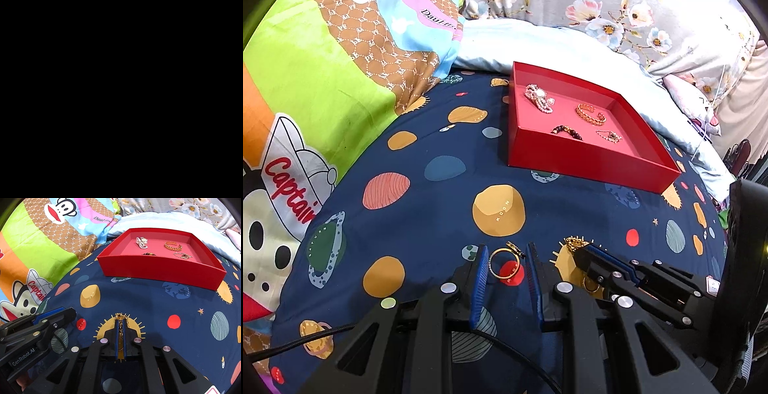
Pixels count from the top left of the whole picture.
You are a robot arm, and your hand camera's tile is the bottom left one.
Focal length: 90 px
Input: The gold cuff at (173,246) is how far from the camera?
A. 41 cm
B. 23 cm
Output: B
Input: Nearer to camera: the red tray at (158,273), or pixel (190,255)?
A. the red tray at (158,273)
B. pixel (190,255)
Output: A
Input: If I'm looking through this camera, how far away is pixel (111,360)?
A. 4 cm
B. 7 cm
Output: B
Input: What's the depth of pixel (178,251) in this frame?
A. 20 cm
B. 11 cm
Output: A
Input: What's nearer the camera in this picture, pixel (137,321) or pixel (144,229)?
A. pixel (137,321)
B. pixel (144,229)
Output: A
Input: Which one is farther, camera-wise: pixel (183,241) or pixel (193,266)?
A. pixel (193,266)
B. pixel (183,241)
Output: B
